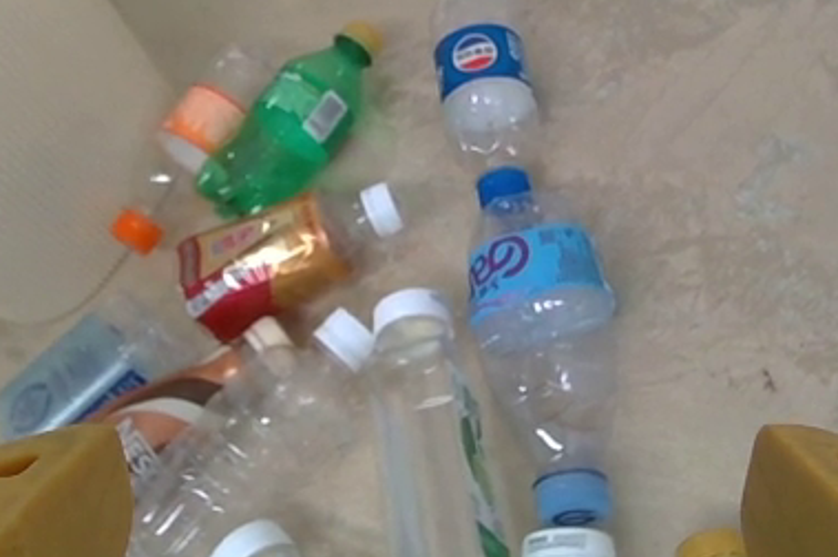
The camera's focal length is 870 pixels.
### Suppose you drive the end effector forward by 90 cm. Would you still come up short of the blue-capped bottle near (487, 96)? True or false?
False.

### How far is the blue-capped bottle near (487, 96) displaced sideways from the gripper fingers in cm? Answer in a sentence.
The off-center distance of the blue-capped bottle near (487, 96) from the gripper centerline is 2.7 cm to the right.

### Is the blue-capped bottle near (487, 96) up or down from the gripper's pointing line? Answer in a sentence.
For pointing at the blue-capped bottle near (487, 96), the required vertical shift in the gripper frame is down.

